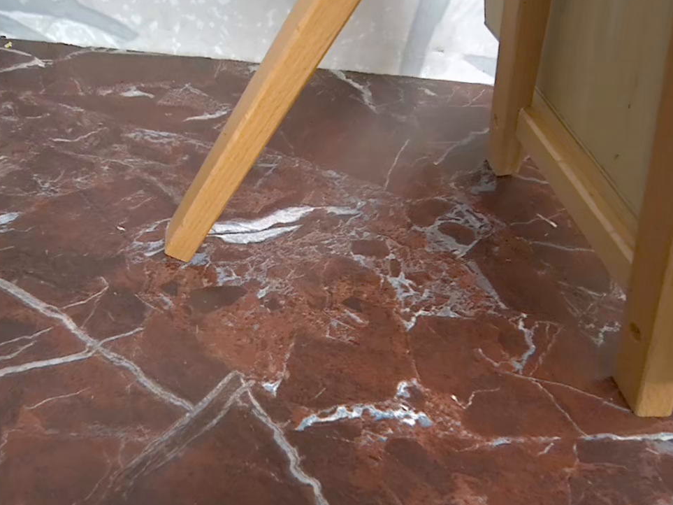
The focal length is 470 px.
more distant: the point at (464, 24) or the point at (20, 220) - The point at (464, 24)
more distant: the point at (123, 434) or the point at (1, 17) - The point at (1, 17)
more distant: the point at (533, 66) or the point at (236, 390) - The point at (533, 66)
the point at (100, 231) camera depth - 23.0 centimetres
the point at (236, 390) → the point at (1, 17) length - 39.2 centimetres
